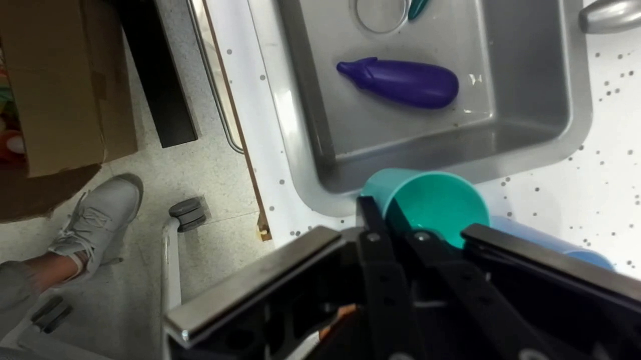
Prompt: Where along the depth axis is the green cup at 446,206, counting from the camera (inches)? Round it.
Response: 7in

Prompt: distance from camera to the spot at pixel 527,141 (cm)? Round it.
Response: 23cm

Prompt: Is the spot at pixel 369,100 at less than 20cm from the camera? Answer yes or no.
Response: no

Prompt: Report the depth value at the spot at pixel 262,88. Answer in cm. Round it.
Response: 20cm

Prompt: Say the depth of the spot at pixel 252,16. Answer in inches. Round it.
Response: 7in

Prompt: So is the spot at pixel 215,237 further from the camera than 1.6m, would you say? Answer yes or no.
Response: no

